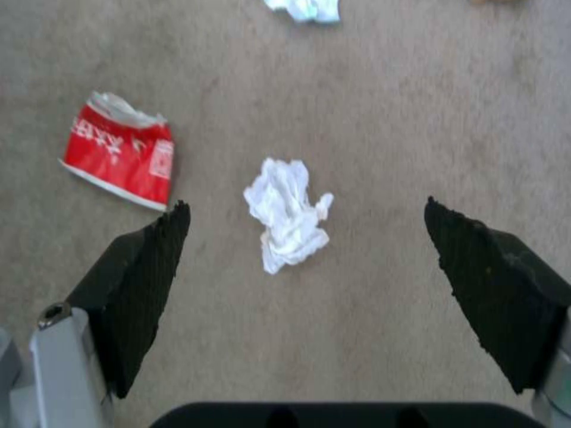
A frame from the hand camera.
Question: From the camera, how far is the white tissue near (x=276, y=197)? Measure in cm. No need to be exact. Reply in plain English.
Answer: From where the picture was taken, the white tissue near (x=276, y=197) is about 35 cm away.

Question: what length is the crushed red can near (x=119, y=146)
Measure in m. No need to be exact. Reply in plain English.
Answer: The overall length of the crushed red can near (x=119, y=146) works out to 0.15 m.

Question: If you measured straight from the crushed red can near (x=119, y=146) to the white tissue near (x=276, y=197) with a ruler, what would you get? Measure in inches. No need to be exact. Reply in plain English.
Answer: Measured in 3D, the distance from the crushed red can near (x=119, y=146) to the white tissue near (x=276, y=197) is 9 in.

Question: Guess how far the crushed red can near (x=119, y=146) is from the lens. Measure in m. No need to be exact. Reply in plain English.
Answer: Looking through the camera, the crushed red can near (x=119, y=146) is about 0.38 m away.

